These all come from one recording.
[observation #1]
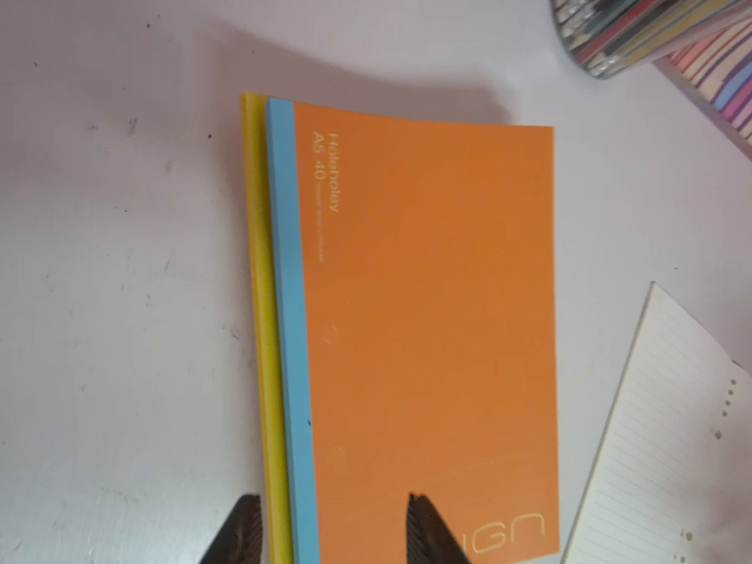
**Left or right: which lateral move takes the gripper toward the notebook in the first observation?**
right

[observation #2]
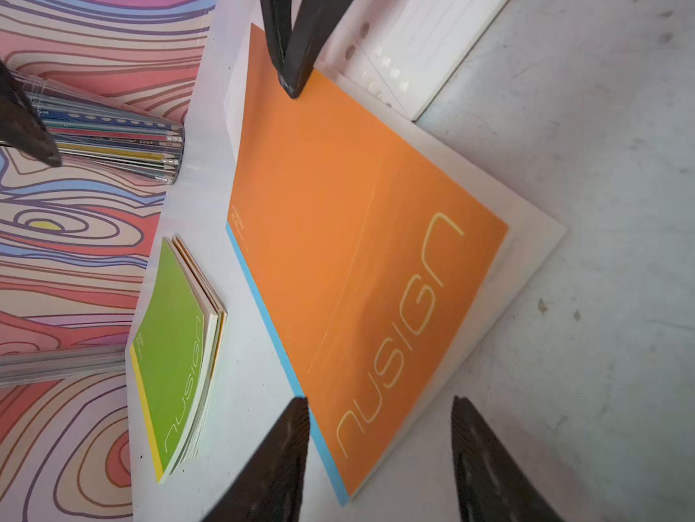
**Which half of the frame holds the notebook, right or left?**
left

